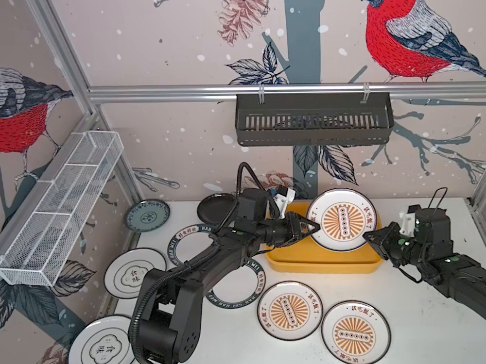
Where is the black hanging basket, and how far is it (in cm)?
(275, 122), 107.5 cm
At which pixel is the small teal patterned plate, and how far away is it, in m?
(148, 214), 1.203 m
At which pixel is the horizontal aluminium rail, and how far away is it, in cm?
(240, 89), 96.6 cm
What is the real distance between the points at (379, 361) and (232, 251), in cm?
47.0
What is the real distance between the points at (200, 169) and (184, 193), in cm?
12.3
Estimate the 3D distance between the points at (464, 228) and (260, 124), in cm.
75.4
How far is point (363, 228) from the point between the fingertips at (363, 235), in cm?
1.9
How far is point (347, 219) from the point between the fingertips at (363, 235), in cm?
6.0
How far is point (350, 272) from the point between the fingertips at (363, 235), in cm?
18.2
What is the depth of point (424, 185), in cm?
122.8
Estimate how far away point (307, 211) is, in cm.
91.0
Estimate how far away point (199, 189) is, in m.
1.23
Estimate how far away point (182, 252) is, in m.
1.10
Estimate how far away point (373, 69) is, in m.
0.93
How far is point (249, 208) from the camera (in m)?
0.75
